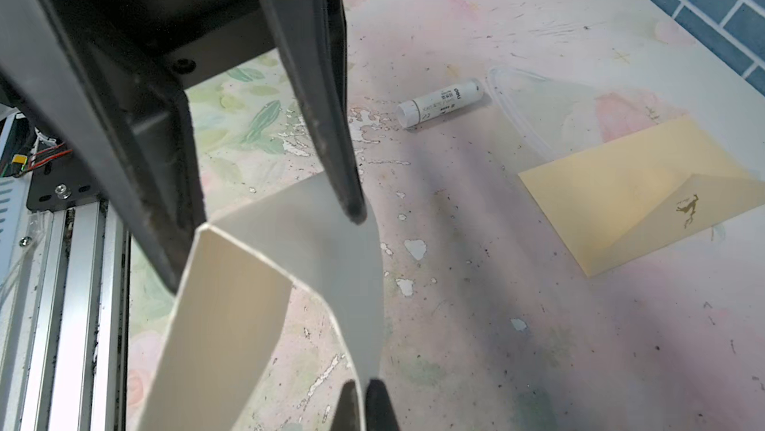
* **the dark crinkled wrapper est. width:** Not in view.
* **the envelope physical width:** 4.6in.
